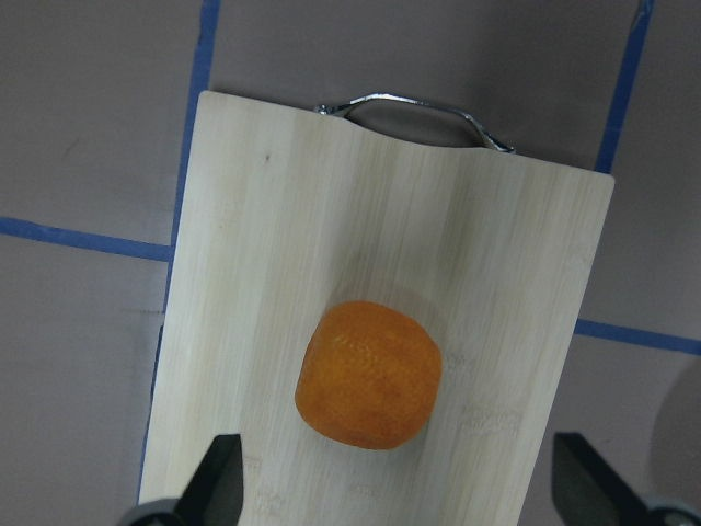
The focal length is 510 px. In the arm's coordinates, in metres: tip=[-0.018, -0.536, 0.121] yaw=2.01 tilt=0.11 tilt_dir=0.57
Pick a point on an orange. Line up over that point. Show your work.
Orange: pixel (368, 380)
Going straight down, the gripper lands at: (382, 381)
Gap right in the image ~ -0.006 m
Gap up in the image ~ 0.001 m
Image right, in the arm's axes = (cos(yaw), sin(yaw)) = (cos(2.01), sin(2.01)) = (-0.425, 0.905)
Image up, in the arm's axes = (-sin(yaw), cos(yaw)) = (-0.905, -0.425)
Move = gap right * image right + gap up * image up = -0.006 * (-0.425, 0.905) + 0.001 * (-0.905, -0.425) = (0.002, -0.006) m
Target = tip + move = (-0.018, -0.536) + (0.002, -0.006) = (-0.016, -0.542) m
Length of the move = sqrt(0.002**2 + (-0.006)**2) = 0.006 m
Lined up to begin with (within 0.02 m)? 0.006 < 0.02, so yes
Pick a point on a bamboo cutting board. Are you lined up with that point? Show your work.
Bamboo cutting board: pixel (312, 213)
Going straight down, the gripper lands at: (382, 381)
Gap right in the image ~ -0.031 m
Gap up in the image ~ 0.062 m
Image right, in the arm's axes = (cos(yaw), sin(yaw)) = (cos(2.01), sin(2.01)) = (-0.425, 0.905)
Image up, in the arm's axes = (-sin(yaw), cos(yaw)) = (-0.905, -0.425)
Move = gap right * image right + gap up * image up = -0.031 * (-0.425, 0.905) + 0.062 * (-0.905, -0.425) = (-0.043, -0.054) m
Target = tip + move = (-0.018, -0.536) + (-0.043, -0.054) = (-0.061, -0.590) m
Length of the move = sqrt((-0.043)**2 + (-0.054)**2) = 0.069 m
Lined up (within 0.02 m)? 0.069 >= 0.02, so no
